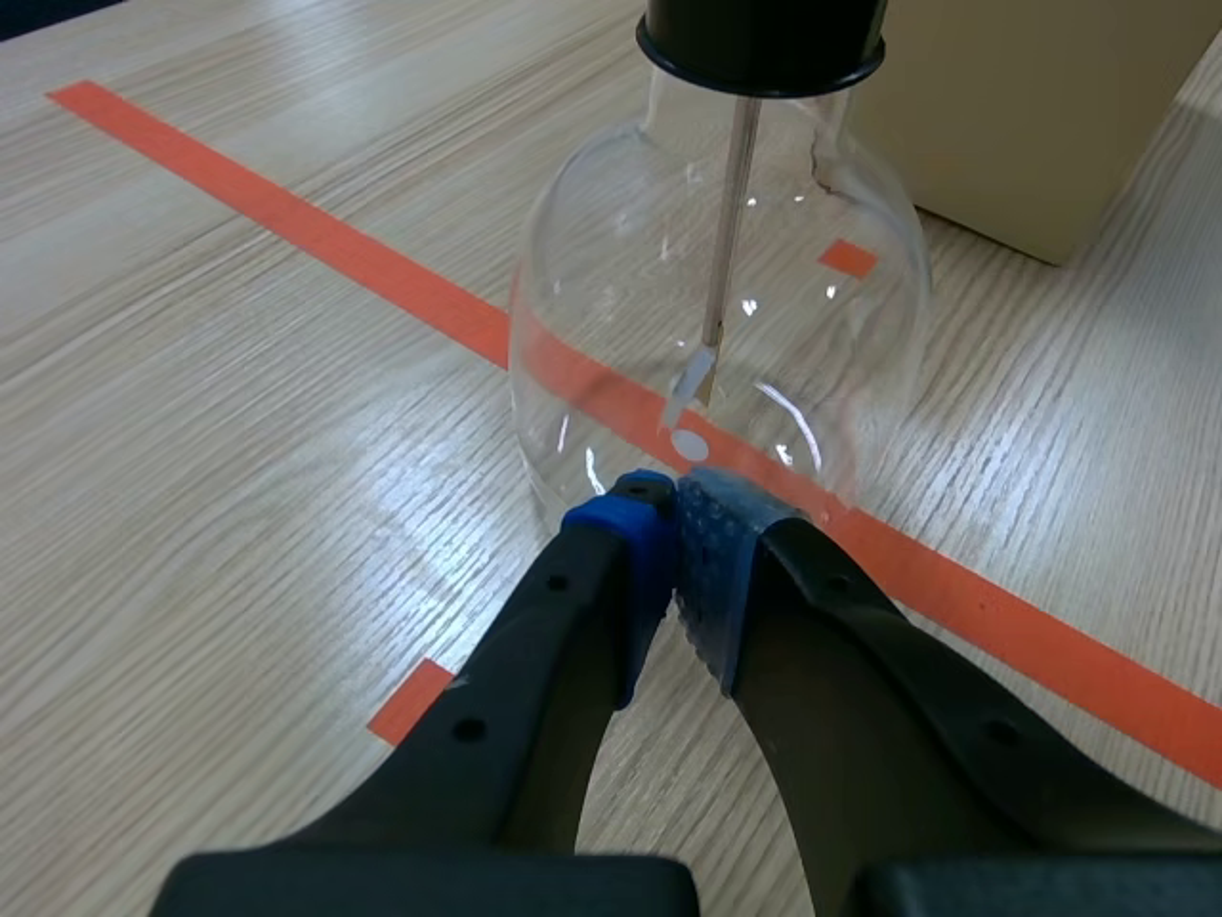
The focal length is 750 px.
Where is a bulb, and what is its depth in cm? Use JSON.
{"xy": [638, 285], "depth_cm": 14.0}
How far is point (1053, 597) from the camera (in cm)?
19.4
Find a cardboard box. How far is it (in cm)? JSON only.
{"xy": [1016, 113], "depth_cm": 25.3}
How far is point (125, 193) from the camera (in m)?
0.279
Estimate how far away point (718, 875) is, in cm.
15.1
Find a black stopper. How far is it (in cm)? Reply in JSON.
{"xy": [778, 48], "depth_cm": 10.9}
